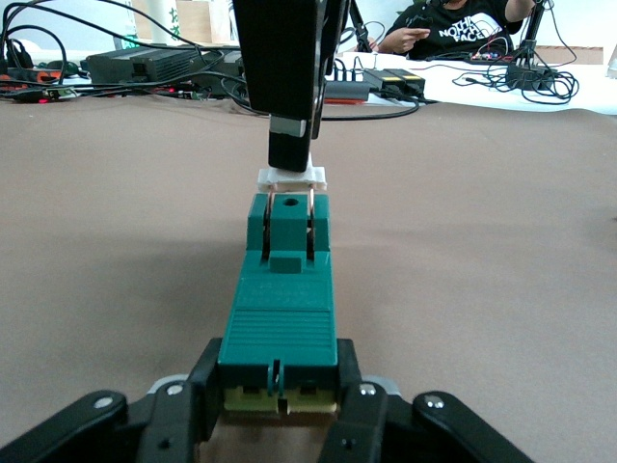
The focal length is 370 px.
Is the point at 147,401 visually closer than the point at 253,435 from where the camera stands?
Yes

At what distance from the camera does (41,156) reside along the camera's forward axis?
1.238 ft

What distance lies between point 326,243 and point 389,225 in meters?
0.10

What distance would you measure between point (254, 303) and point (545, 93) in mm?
782

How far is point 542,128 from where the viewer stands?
0.50 meters

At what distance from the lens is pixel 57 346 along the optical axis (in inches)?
6.76

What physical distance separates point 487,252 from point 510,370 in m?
0.10

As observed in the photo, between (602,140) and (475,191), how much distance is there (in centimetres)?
26.3

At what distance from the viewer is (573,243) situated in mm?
254

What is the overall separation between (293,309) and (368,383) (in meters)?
0.05

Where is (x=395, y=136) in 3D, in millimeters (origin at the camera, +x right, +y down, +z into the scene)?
(102, -120, 452)

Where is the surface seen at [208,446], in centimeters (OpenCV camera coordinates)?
(-3.7, 7.6, 13.4)

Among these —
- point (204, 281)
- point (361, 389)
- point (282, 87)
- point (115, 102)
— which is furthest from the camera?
point (115, 102)

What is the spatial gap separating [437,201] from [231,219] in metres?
0.17

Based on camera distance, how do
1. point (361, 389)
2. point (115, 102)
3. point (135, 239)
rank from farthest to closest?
point (115, 102)
point (135, 239)
point (361, 389)

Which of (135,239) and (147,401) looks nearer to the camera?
(147,401)

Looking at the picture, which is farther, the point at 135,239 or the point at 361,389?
the point at 135,239

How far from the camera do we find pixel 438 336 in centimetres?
18.2

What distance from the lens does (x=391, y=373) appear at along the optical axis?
163 mm

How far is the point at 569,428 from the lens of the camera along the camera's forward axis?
142 millimetres

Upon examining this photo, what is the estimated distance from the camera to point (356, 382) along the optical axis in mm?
122

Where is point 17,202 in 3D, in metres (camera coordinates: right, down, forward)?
(-0.232, -0.027, 0.293)

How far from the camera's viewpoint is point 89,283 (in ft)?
0.69
